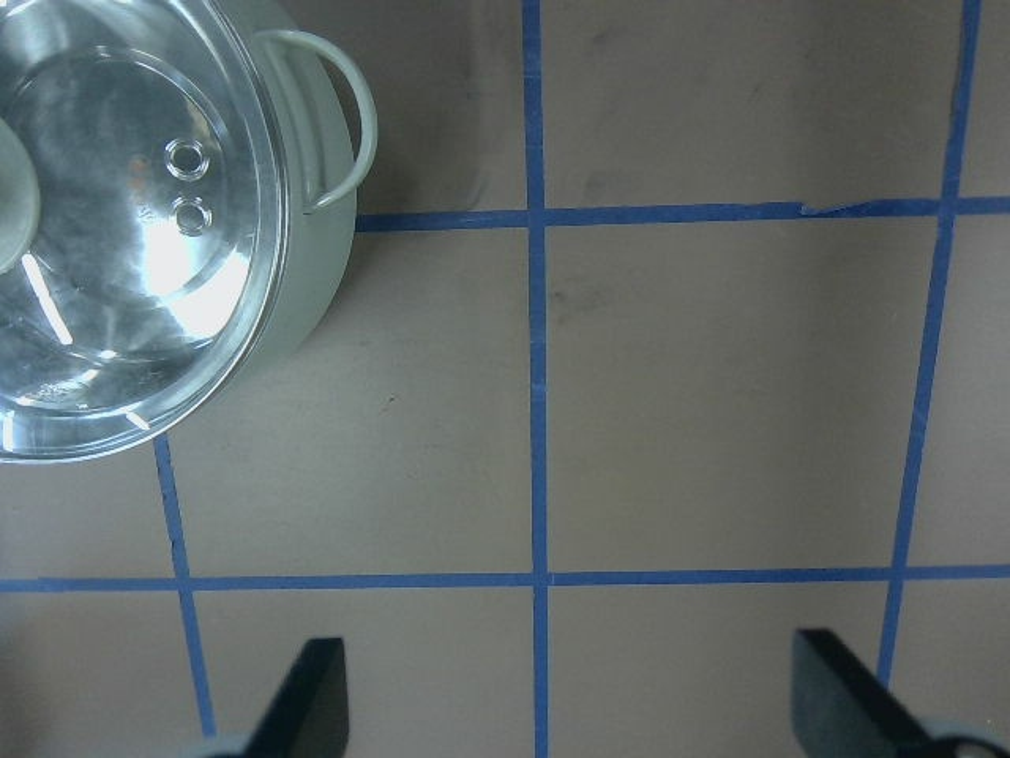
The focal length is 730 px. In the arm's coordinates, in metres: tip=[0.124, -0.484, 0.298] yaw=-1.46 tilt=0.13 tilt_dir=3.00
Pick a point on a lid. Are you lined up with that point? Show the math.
Lid: at (138, 291)
Where the gripper would land: (545, 366)
Error right in the image ≈ -0.221 m
Error up in the image ≈ 0.054 m
Image right, in the arm's axes = (cos(yaw), sin(yaw)) = (cos(-1.46), sin(-1.46)) = (0.111, -0.994)
Image up, in the arm's axes = (-sin(yaw), cos(yaw)) = (0.994, 0.111)
Move = error right × image right + error up × image up = -0.221 × (0.111, -0.994) + 0.054 × (0.994, 0.111) = (0.029, 0.226) m
Goal = tip + move = (0.124, -0.484) + (0.029, 0.226) = (0.153, -0.258) m
Length of the move = √(0.029² + 0.226²) = 0.228 m
Lined up (within 0.02 m)? 0.228 ≥ 0.02, so no
